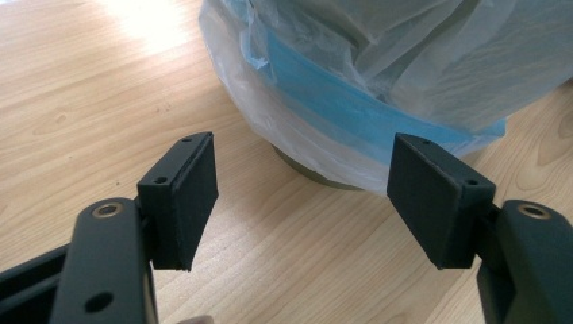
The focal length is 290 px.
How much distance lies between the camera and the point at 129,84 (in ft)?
0.947

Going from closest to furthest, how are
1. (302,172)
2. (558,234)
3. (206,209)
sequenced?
(558,234) < (206,209) < (302,172)

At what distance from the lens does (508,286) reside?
0.065 metres

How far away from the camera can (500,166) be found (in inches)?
11.04

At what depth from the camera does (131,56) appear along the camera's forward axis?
309mm

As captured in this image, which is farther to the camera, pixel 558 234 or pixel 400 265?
pixel 400 265

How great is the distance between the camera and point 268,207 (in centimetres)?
23.6

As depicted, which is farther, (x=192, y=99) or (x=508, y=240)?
(x=192, y=99)

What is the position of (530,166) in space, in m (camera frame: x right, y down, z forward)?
(0.240, 0.005, 0.284)

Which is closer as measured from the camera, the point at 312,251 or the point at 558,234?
the point at 558,234

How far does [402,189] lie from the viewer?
101mm

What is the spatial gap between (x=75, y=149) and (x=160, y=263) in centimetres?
22.3

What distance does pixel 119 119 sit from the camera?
10.46 inches

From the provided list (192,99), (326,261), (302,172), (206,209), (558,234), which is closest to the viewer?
(558,234)

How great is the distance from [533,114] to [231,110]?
13.01 inches

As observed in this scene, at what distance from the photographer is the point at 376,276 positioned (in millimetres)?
217

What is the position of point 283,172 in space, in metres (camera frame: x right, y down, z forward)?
(-0.002, 0.009, 0.254)

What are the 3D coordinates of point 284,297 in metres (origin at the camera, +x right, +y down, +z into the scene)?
(0.000, 0.095, 0.203)

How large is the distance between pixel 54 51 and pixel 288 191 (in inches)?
11.23

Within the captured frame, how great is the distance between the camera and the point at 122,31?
327 mm

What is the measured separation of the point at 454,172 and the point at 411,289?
0.169m

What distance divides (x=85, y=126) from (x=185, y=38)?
146mm

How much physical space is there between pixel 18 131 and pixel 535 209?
1.127 feet
